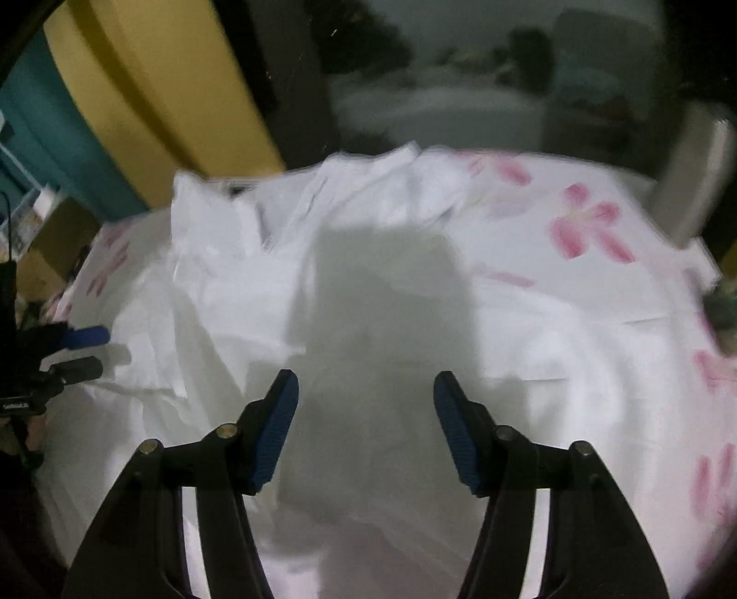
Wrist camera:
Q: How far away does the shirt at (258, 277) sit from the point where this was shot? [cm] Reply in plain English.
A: Relative to the camera, the shirt at (258, 277) sits at a depth of 18.8 centimetres.
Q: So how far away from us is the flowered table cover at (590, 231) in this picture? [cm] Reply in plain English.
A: From the look of it, the flowered table cover at (590, 231) is 17.4 centimetres from the camera.
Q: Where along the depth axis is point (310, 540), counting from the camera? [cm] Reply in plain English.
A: The distance from the camera to point (310, 540) comes out to 10.3 centimetres.
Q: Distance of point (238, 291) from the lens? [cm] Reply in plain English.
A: Measured from the camera, point (238, 291) is 18.4 centimetres away.
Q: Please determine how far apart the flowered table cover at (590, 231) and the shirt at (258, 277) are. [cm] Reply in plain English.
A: The direct distance between the flowered table cover at (590, 231) and the shirt at (258, 277) works out to 26.3 centimetres.
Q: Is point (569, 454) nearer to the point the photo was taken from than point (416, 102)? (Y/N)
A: Y.
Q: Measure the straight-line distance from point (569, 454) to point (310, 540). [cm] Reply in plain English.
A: The real-world distance between point (569, 454) and point (310, 540) is approximately 12.2 centimetres.
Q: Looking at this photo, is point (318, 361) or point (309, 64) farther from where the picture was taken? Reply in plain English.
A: Of point (318, 361) and point (309, 64), the camera is farther from point (309, 64).
